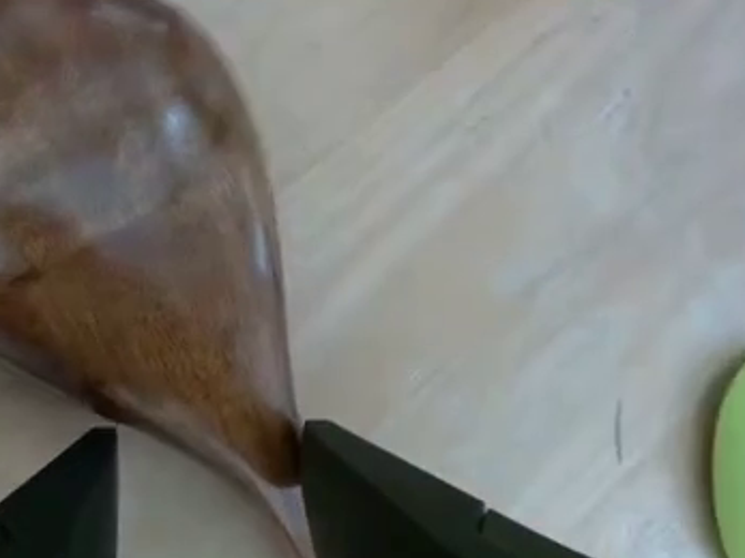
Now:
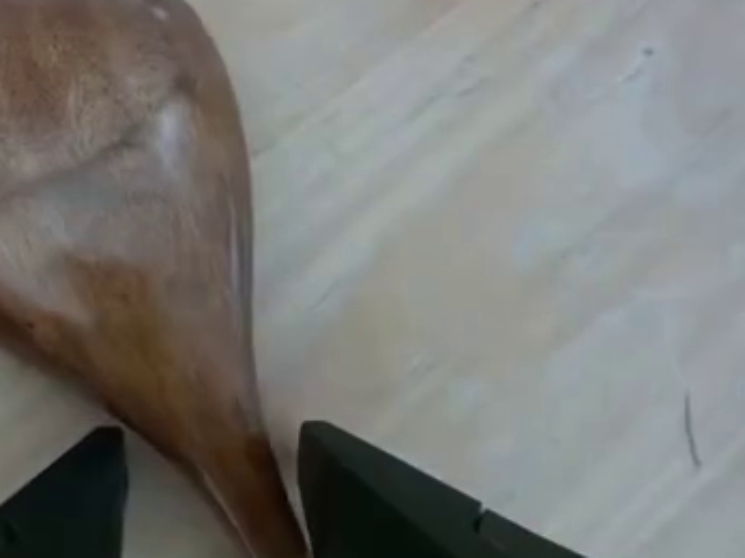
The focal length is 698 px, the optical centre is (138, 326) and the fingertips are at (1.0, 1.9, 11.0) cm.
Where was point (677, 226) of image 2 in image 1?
[630, 256]
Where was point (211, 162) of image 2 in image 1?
[251, 209]
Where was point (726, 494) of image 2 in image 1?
[640, 481]
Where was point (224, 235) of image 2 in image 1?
[265, 276]
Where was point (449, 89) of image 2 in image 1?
[457, 125]
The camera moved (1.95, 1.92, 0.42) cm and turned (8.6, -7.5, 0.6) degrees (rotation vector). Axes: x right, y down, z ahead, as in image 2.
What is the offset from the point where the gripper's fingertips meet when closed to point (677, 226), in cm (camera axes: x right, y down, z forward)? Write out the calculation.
Match in image 1: (630, 256)
Lens distortion: small
With the camera's turn undone = (630, 256) rotated by (-8.6, 7.5, -0.6) degrees = (778, 353)
Parallax in y = 353 - 226 = 127 px
Pixels from centre = 353 - 326 = 27 px
Depth = (focal length × move down - pixels from centre × move ahead) / parallax = (698 × 1.92 - 27 × 0.42) / 127 = (1340.16 - 11.34) / 127 = 1328.82 / 127 = 10.5 cm
Right of the camera = (x - centre x) × depth / focal length = (677 - 138) × 10.5 / 698 = 8.1 cm
Down from the camera = (y - centre y) × depth / focal length = (226 - 326) × 10.5 / 698 = -1.5 cm
From the fingertips = (right, down, depth) - fingertips = (8.1, -1.5, 10.5) - (1.0, 1.9, 11.0) = (7.1, -3.4, -0.5) cm
Is that point where the fingertips would close? no
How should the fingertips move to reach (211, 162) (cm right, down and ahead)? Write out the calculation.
Match in image 1: (251, 209)
Lens distortion: small
With the camera's turn undone = (251, 209) rotated by (-8.6, 7.5, -0.6) degrees = (344, 311)
Parallax in y = 311 - 162 = 149 px
Pixels from centre = 311 - 326 = -15 px
Depth = (focal length × move down - pixels from centre × move ahead) / parallax = (698 × 1.92 - (-15) × 0.42) / 149 = (1340.16 - (-6.3)) / 149 = 1346.46 / 149 = 9.0 cm
Right of the camera = (x - centre x) × depth / focal length = (211 - 138) × 9.0 / 698 = 0.9 cm
Down from the camera = (y - centre y) × depth / focal length = (162 - 326) × 9.0 / 698 = -2.1 cm
From the fingertips = (right, down, depth) - fingertips = (0.9, -2.1, 9.0) - (1.0, 1.9, 11.0) = (-0.1, -4.0, -2.0) cm
Is that point where the fingertips would close? no
